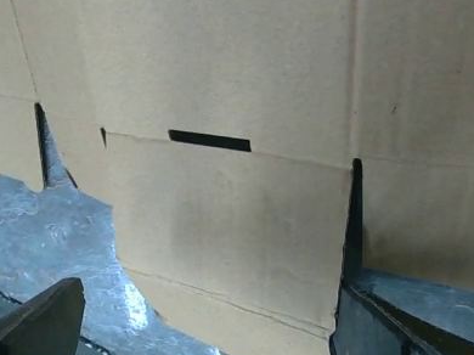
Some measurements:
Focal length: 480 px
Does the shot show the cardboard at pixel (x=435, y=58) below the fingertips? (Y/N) N
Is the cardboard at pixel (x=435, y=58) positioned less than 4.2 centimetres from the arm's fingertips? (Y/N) N
